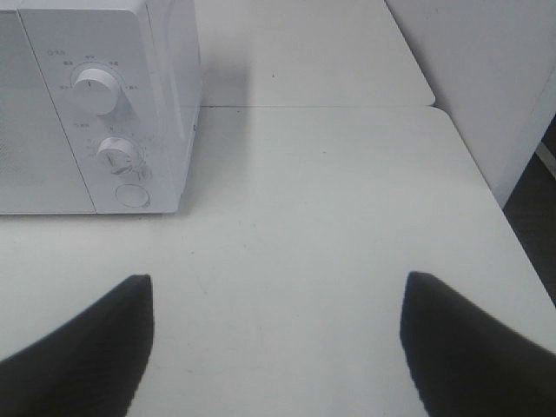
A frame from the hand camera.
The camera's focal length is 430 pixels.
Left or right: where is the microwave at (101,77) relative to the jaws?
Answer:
That's left.
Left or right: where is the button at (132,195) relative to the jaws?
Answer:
That's left.
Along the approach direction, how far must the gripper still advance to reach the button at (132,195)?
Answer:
35.7 cm ahead.
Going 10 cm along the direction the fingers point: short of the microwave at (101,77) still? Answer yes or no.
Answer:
yes
